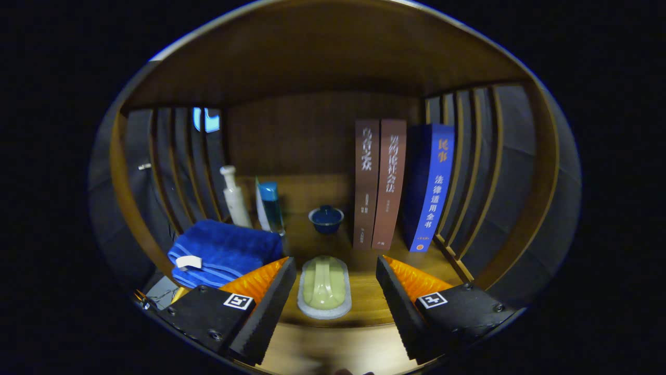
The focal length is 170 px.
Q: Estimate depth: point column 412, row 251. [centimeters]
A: ~29.8cm.
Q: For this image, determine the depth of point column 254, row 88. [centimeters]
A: ~24.7cm.
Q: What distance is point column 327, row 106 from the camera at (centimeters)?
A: ~35.1cm.
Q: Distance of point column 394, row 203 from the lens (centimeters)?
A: ~27.3cm.
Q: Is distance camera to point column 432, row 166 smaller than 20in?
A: Yes.
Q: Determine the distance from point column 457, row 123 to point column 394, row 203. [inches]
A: ~8.2in.
